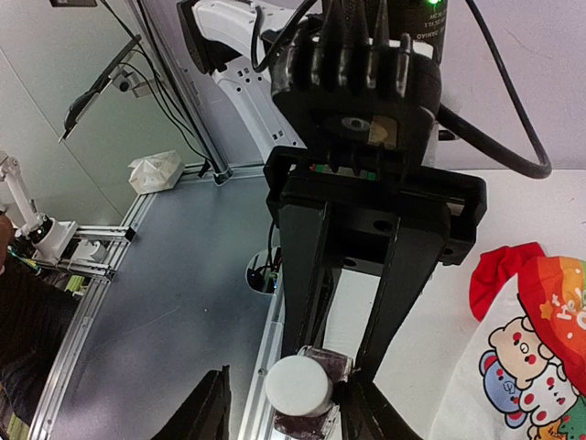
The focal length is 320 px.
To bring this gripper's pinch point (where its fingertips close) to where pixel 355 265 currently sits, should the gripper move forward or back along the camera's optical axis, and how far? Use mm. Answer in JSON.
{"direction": "forward", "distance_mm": 63}

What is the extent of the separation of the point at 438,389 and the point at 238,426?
0.29 metres

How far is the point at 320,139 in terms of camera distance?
0.09 m

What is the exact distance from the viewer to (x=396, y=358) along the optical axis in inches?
16.03

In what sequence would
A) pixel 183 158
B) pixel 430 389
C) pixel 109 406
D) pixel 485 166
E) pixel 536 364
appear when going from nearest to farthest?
pixel 536 364, pixel 430 389, pixel 109 406, pixel 485 166, pixel 183 158

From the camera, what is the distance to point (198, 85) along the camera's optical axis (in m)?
0.62

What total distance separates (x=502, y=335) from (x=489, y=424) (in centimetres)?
11.5

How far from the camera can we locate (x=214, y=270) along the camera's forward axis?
0.60 m

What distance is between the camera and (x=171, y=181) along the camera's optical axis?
0.83 m

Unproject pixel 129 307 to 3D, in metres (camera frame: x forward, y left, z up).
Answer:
(0.597, 0.332, -0.184)

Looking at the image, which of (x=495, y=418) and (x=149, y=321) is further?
(x=149, y=321)

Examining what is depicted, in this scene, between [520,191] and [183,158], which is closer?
[520,191]

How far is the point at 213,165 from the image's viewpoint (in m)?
0.76

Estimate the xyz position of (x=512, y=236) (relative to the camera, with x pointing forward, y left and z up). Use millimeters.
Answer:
(468, -406, -27)

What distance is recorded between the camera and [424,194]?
0.392 ft

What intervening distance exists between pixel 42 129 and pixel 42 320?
104.0 centimetres

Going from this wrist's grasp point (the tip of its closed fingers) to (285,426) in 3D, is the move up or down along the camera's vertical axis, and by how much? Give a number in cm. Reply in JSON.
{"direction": "down", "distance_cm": 2.3}

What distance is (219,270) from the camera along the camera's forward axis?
59.6cm

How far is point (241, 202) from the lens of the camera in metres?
0.71

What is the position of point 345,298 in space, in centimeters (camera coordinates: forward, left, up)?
(49.6, -9.6, -12.6)

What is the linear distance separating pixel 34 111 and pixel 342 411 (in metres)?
1.71

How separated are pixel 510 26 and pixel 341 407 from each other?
601 mm

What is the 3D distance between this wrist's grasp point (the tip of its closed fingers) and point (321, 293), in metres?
0.04

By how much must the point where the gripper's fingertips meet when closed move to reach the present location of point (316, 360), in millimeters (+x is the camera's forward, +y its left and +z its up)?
(9, -8, 2)

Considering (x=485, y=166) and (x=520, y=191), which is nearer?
(x=520, y=191)

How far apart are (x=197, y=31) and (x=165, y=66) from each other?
0.904 feet

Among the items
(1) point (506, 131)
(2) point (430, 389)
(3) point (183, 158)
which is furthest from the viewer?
(3) point (183, 158)
